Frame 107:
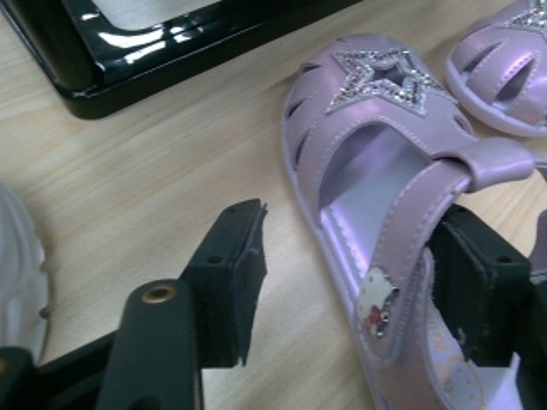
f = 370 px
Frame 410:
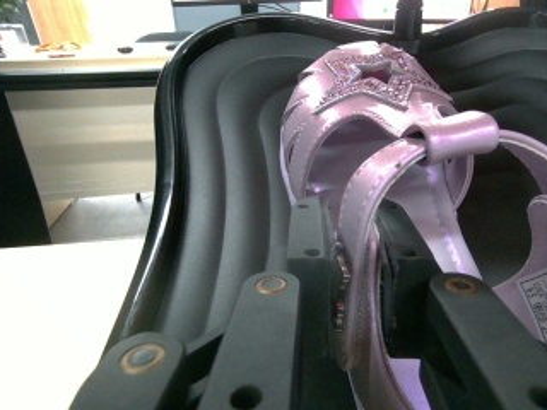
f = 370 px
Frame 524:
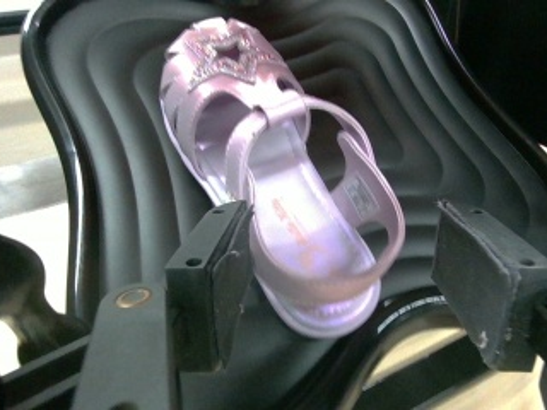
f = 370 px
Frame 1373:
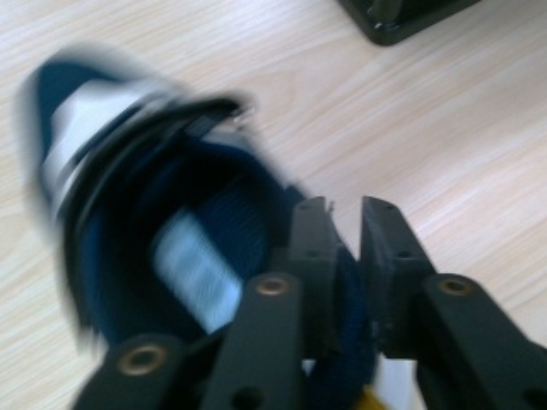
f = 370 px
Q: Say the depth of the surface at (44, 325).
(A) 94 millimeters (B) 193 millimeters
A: (B) 193 millimeters
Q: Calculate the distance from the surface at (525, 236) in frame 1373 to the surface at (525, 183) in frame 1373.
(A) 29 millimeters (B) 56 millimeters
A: (A) 29 millimeters
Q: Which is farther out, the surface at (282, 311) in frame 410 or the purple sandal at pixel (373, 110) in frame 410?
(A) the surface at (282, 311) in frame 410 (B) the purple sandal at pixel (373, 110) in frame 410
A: (B) the purple sandal at pixel (373, 110) in frame 410
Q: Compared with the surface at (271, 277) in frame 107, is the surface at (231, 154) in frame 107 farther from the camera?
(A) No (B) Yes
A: (B) Yes
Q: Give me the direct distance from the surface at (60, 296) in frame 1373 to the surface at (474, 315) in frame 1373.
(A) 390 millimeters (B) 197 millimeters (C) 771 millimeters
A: (B) 197 millimeters
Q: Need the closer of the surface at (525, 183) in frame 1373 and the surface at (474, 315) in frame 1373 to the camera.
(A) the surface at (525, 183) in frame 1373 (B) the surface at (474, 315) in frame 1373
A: (B) the surface at (474, 315) in frame 1373
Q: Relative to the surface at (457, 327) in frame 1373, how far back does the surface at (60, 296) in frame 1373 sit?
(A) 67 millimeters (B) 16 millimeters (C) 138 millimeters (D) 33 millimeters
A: (C) 138 millimeters
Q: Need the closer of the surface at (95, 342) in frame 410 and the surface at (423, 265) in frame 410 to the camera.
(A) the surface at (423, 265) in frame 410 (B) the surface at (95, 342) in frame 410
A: (A) the surface at (423, 265) in frame 410
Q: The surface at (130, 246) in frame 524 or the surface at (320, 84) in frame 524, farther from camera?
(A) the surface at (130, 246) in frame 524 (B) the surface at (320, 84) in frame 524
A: (B) the surface at (320, 84) in frame 524
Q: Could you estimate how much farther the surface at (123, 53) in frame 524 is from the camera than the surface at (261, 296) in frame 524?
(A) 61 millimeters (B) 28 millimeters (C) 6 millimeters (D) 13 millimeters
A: (A) 61 millimeters
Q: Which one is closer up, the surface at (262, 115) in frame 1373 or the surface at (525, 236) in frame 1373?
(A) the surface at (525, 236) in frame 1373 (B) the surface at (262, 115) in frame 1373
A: (A) the surface at (525, 236) in frame 1373
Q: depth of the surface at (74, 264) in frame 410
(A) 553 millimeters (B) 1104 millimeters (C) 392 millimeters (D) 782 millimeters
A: (C) 392 millimeters
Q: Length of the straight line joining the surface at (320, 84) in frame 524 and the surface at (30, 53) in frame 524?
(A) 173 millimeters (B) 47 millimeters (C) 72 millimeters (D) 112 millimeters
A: (A) 173 millimeters
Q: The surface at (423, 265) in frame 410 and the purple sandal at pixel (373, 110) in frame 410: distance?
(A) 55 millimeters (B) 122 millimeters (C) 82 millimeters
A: (A) 55 millimeters
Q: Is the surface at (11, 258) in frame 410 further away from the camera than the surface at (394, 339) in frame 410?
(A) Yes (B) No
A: (A) Yes
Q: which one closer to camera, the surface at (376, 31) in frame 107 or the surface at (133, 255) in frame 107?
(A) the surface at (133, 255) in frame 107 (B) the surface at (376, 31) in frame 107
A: (A) the surface at (133, 255) in frame 107
